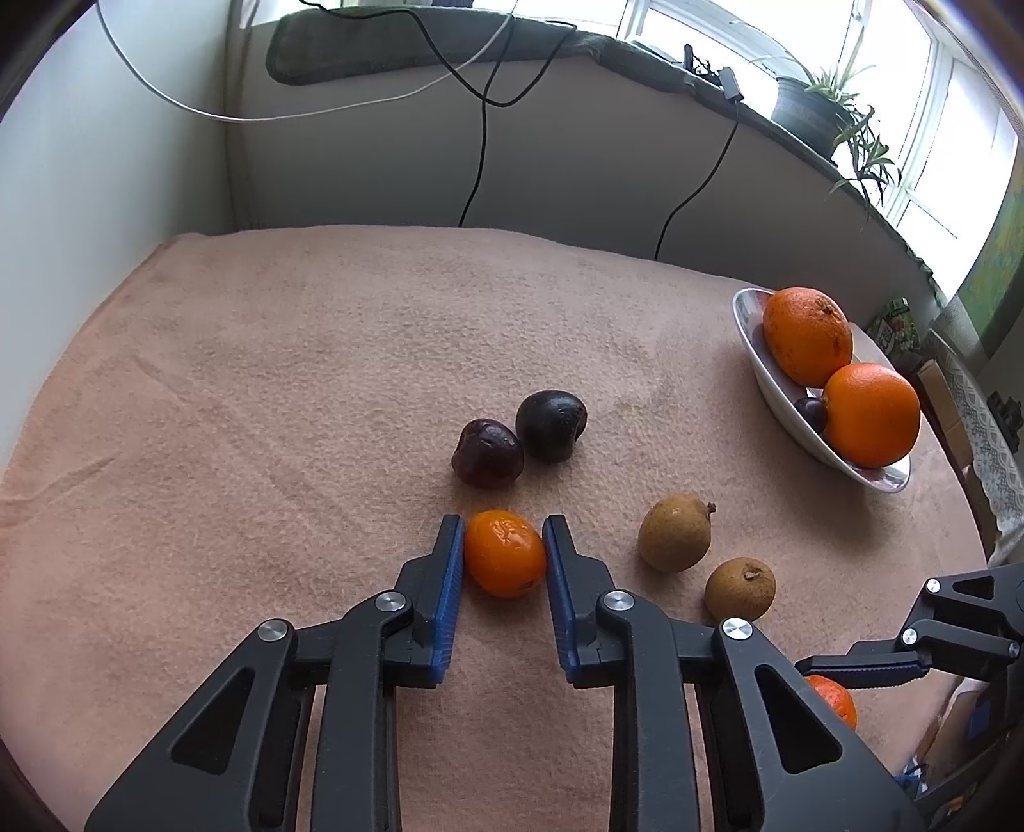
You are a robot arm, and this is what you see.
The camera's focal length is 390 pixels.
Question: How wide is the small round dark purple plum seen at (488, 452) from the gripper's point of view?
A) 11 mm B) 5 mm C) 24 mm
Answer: C)

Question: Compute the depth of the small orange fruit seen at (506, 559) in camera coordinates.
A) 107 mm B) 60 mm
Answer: A)

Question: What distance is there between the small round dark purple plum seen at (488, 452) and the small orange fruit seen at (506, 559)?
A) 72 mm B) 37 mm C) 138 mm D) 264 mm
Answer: B)

